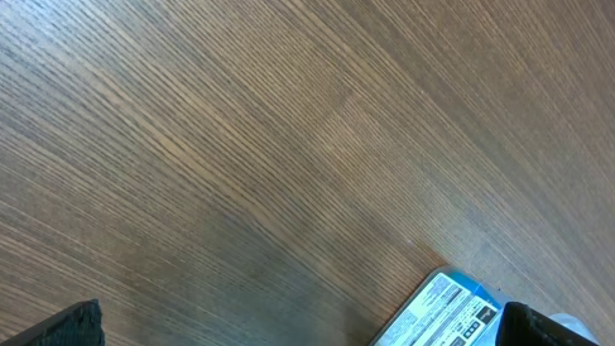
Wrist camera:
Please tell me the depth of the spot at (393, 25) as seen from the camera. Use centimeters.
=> About 24.6 cm
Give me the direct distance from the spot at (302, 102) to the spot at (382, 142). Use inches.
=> About 2.3 in
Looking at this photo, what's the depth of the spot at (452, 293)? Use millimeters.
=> About 279 mm
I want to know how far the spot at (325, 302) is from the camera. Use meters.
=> About 0.272 m
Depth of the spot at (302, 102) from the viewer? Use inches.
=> About 9.3 in
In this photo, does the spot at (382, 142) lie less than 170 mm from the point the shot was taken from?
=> No
